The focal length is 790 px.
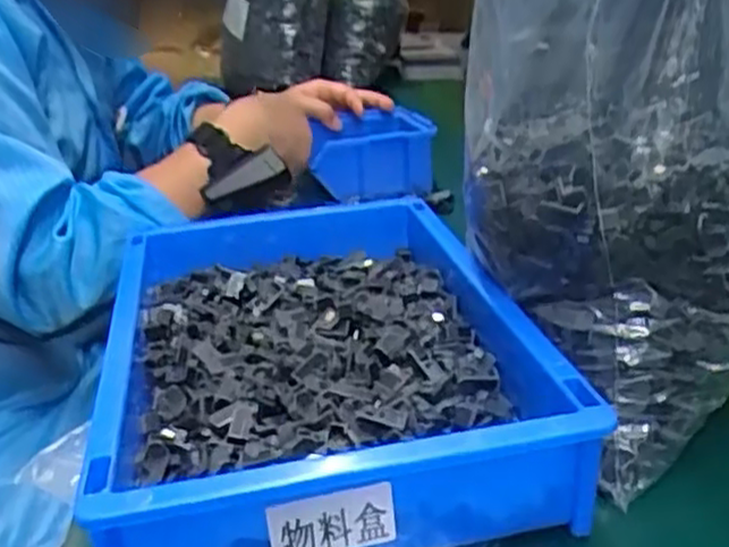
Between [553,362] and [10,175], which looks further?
[10,175]

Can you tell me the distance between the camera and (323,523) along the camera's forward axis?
1.034 ft

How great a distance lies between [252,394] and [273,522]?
0.106 metres

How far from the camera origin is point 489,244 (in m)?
0.422

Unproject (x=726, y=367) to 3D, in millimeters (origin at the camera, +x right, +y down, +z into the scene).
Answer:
(178, 46, 387)

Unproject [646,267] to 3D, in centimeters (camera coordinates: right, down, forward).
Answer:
(13.4, -0.3, 37.4)

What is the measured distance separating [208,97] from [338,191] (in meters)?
0.253

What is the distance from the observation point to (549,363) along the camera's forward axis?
359mm

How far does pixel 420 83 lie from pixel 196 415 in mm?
1399

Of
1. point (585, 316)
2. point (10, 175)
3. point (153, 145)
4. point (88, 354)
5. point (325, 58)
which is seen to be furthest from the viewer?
point (325, 58)

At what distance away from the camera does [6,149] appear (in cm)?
60.1

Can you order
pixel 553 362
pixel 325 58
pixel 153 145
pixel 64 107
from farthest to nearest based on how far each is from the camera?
pixel 325 58
pixel 153 145
pixel 64 107
pixel 553 362

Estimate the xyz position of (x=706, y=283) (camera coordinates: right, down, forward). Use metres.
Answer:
(0.166, 0.005, 0.383)

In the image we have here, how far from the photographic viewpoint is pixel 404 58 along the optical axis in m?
1.652

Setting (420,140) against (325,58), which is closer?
(420,140)

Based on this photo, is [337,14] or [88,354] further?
[337,14]

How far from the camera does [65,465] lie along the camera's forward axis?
0.416 meters

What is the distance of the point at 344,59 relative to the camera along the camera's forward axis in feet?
4.344

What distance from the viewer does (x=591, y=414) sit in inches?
12.38

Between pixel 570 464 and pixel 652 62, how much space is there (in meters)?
0.171

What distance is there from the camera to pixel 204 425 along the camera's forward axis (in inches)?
15.05

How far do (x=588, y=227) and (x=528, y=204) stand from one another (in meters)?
0.029

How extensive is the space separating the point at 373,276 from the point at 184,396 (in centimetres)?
16.0
